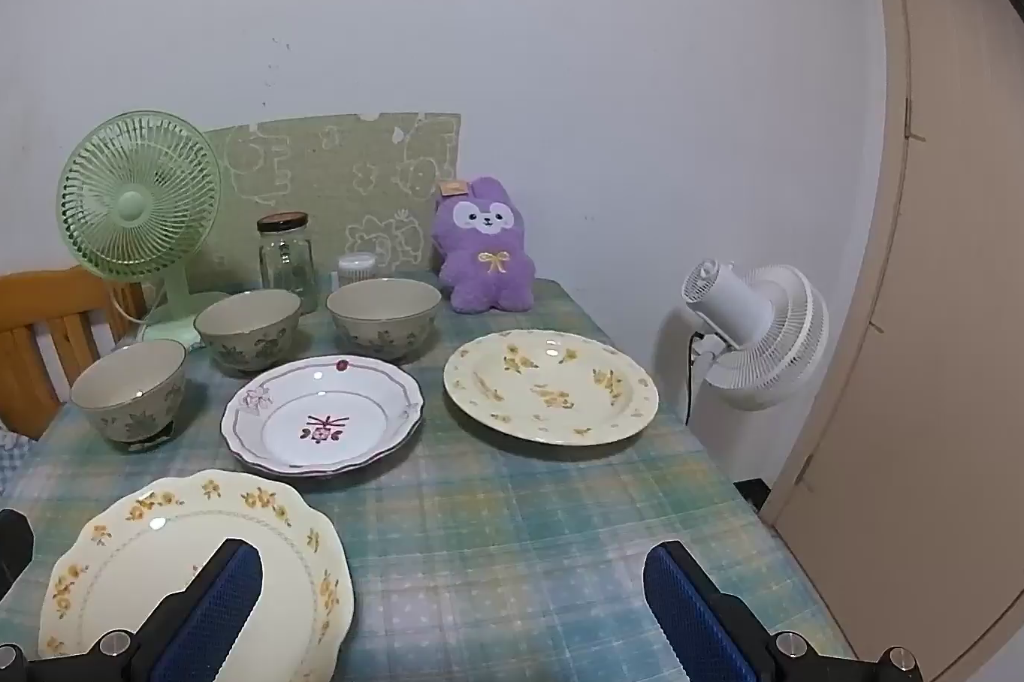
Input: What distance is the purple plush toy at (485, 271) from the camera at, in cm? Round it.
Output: 61 centimeters or so.
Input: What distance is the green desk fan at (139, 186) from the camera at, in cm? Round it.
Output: 38 centimeters or so.
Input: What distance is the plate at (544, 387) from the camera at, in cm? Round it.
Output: 47 centimeters or so.
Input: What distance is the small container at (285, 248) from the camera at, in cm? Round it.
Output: 56 centimeters or so.
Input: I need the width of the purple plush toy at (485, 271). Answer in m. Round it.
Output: Roughly 0.12 meters.
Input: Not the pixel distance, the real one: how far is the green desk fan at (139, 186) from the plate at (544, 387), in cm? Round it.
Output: They're about 50 centimeters apart.
